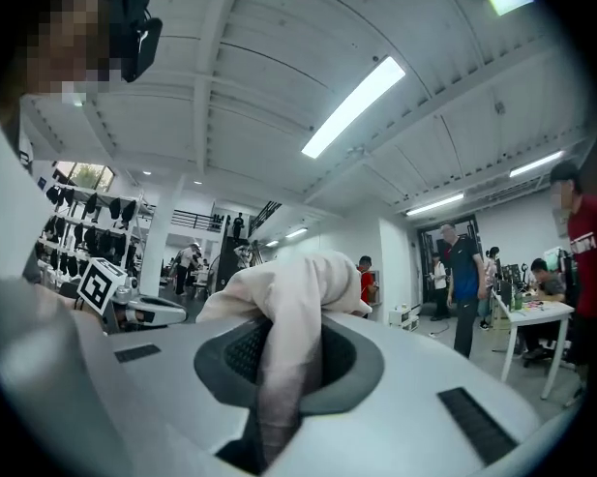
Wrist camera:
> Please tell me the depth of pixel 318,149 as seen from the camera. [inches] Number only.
56.0
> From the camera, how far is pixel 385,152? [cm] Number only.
176.0
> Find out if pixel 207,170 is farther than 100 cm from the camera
Yes.
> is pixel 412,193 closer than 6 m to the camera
Yes.
